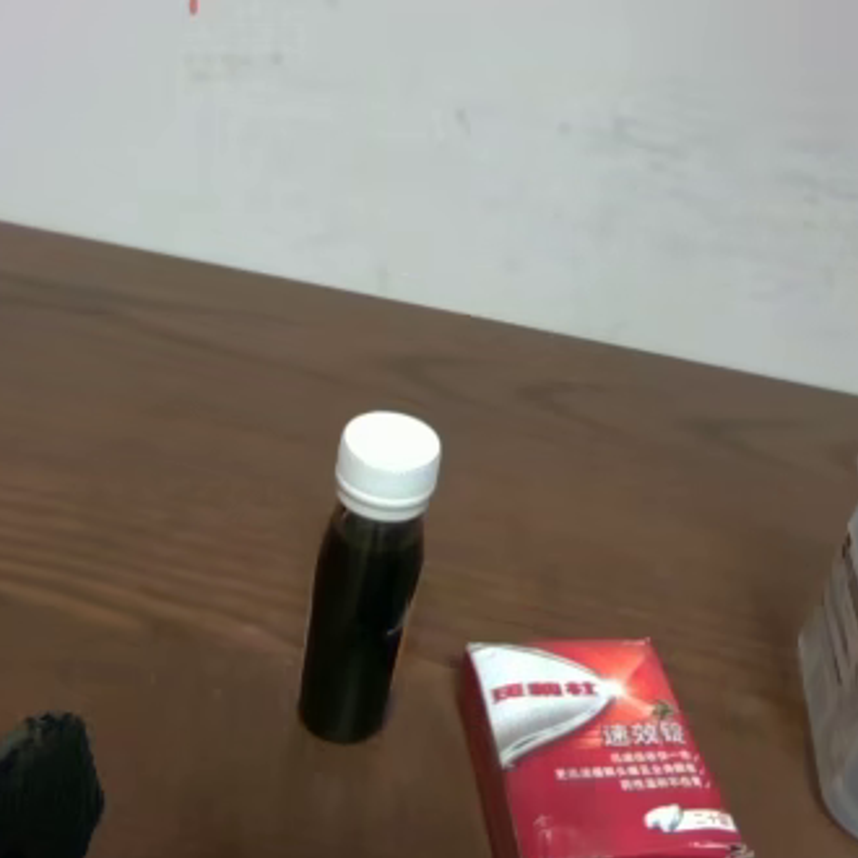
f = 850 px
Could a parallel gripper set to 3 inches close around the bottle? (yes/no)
Yes.
